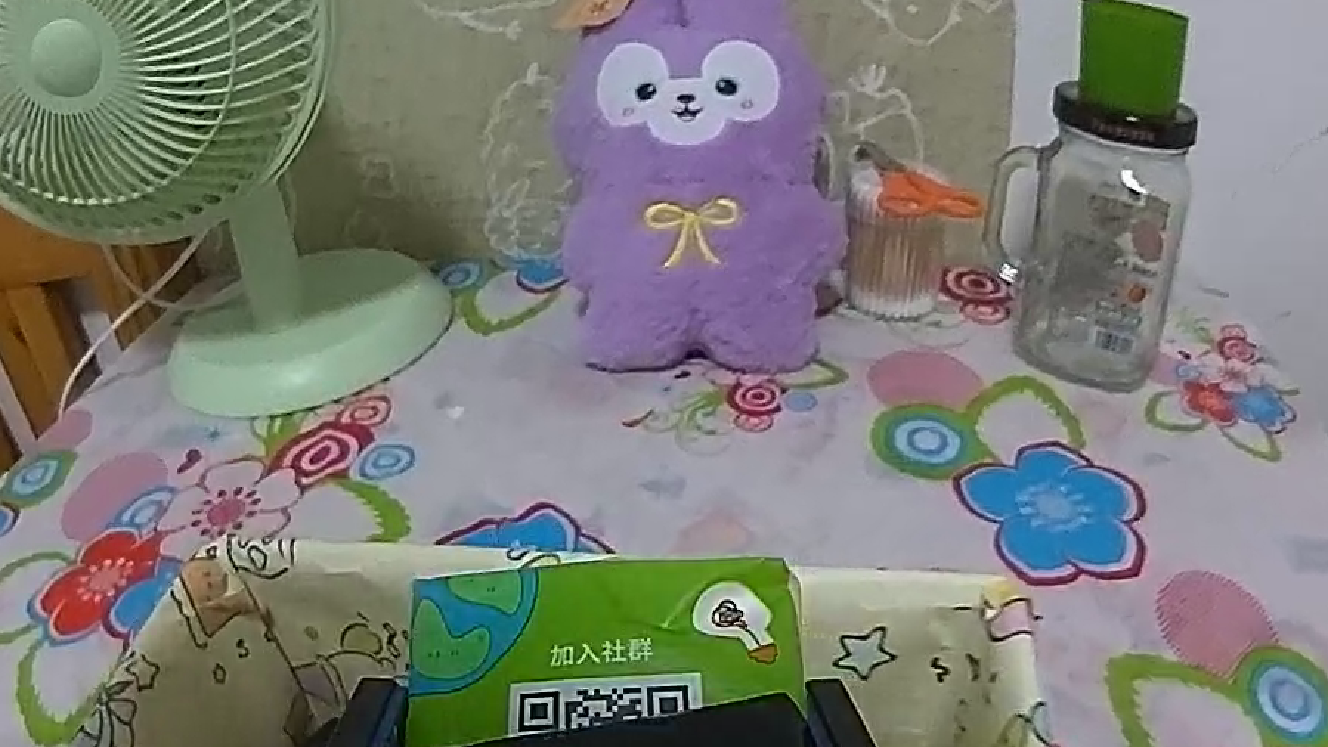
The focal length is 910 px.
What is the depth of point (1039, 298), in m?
0.40
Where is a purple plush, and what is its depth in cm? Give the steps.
Location: (692, 109)
Edges: (575, 177), (812, 161)
Span in the image = sqrt((812 - 575)**2 + (177 - 161)**2) = 238 px
True span ~ 11.7 cm
Distance from the camera = focal length * true span / span in the image = 910 * 11.7 / 238 = 44.7 cm
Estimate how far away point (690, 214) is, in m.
0.41
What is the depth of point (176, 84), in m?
0.32
